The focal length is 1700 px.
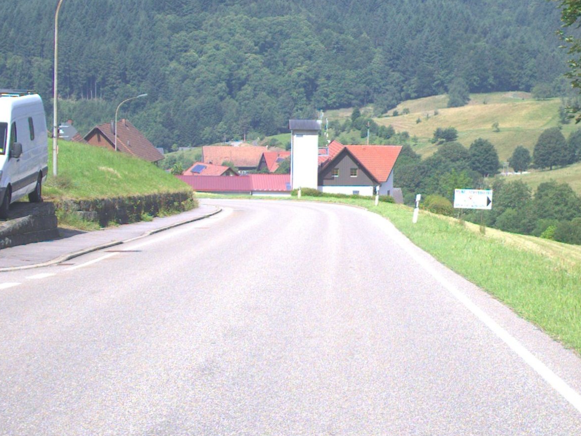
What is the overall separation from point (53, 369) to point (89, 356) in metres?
1.04

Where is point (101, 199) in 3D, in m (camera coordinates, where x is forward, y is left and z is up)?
(47.83, 5.29, 0.53)

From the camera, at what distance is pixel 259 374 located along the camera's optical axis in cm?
1311

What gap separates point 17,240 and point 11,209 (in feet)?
13.6

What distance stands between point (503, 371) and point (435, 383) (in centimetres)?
107

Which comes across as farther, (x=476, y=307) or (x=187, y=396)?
(x=476, y=307)

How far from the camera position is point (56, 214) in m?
39.4

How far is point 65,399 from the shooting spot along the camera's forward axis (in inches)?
455

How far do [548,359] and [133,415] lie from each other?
4.79m

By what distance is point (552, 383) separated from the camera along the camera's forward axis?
12.7m

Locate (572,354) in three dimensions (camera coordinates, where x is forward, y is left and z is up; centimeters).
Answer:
(1485, -247, -119)

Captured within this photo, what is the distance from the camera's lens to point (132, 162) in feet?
215

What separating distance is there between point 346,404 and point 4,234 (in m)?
22.8

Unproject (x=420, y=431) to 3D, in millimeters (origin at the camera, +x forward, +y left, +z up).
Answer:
(10235, -780, -1276)

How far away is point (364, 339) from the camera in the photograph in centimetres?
1592

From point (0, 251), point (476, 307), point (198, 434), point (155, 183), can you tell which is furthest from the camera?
point (155, 183)

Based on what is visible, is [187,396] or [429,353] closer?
[187,396]

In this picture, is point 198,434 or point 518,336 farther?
point 518,336

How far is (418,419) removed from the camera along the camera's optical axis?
35.2 ft

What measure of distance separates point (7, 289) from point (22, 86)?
19.0 metres

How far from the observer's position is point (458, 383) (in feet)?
41.6

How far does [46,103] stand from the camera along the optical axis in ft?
133

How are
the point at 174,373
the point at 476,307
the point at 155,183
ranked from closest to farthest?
the point at 174,373
the point at 476,307
the point at 155,183
